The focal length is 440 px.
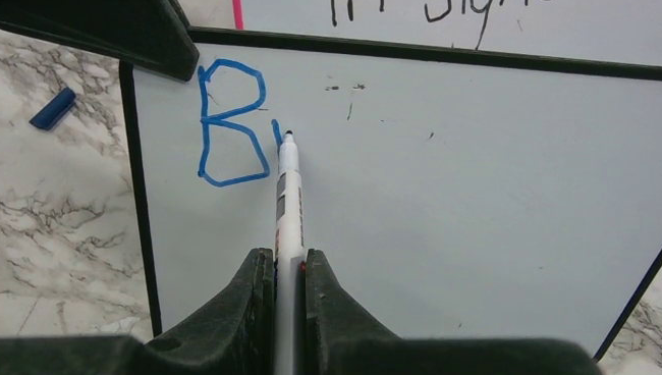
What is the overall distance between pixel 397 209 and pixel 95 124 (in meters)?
0.271

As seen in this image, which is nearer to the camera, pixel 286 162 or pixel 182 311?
pixel 286 162

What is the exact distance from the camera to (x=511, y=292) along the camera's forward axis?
26.9 centimetres

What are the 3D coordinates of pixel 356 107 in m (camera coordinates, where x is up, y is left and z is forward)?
(0.036, -0.011, 0.201)

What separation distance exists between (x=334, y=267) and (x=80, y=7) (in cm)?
17.2

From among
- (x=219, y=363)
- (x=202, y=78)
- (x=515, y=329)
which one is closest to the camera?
(x=219, y=363)

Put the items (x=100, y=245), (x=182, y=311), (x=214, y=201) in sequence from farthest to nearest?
(x=100, y=245) > (x=182, y=311) > (x=214, y=201)

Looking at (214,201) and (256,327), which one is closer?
(256,327)

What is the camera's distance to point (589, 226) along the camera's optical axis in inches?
9.74

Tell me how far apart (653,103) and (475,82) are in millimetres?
89

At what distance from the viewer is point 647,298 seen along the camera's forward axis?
1.261 ft

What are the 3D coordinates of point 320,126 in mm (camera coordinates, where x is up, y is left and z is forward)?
(28, 5, 204)

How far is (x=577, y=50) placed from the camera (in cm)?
40.2

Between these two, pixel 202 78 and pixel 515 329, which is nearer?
pixel 202 78

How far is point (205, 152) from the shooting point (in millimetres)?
205

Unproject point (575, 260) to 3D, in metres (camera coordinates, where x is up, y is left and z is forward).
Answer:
(-0.042, -0.141, 0.260)

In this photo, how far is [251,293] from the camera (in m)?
0.099

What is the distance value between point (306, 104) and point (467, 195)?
0.317 ft

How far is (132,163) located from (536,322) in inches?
10.13

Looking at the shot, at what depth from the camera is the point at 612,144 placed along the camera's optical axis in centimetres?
22.3

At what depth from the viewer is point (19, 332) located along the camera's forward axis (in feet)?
0.927

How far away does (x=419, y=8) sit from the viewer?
1.165 ft

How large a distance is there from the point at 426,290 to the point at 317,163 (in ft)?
0.357
